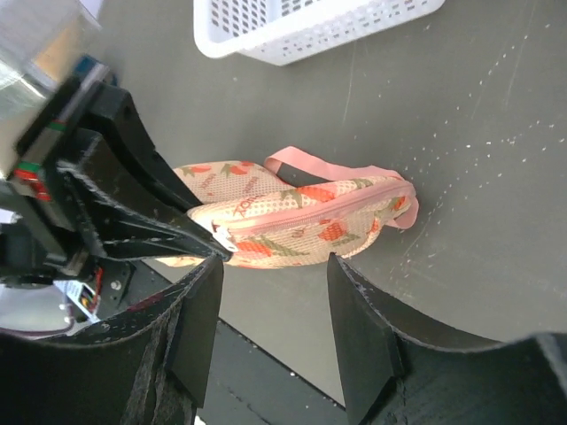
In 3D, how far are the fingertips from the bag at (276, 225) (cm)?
4cm.
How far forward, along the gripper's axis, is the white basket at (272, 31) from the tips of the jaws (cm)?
23cm.
